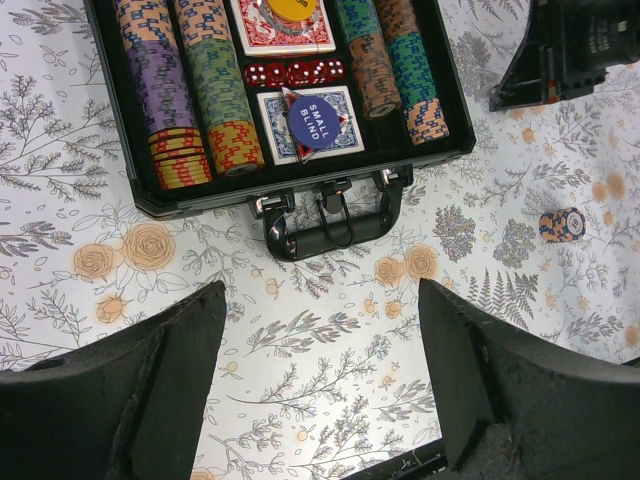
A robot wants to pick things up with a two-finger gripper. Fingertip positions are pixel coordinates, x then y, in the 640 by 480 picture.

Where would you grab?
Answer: [[551, 202], [560, 250]]

